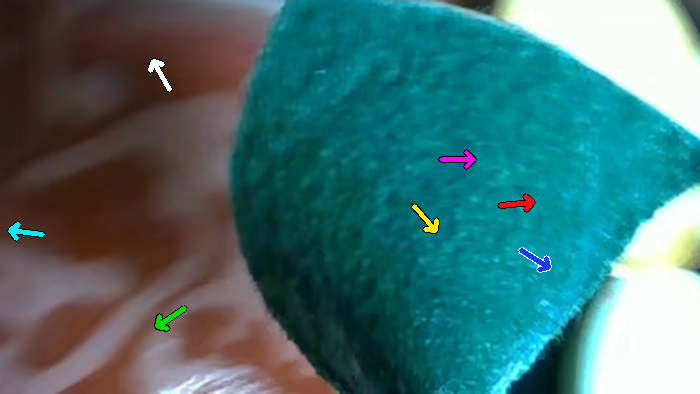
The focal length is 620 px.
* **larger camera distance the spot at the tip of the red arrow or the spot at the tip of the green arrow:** the spot at the tip of the green arrow
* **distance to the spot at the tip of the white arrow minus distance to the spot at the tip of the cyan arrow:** 30 mm
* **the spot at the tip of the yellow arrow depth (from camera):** 81 mm
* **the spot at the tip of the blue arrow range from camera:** 82 mm
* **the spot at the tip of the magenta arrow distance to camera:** 84 mm
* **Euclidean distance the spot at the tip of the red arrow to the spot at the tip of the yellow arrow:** 14 mm
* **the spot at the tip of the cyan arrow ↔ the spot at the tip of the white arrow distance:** 72 mm
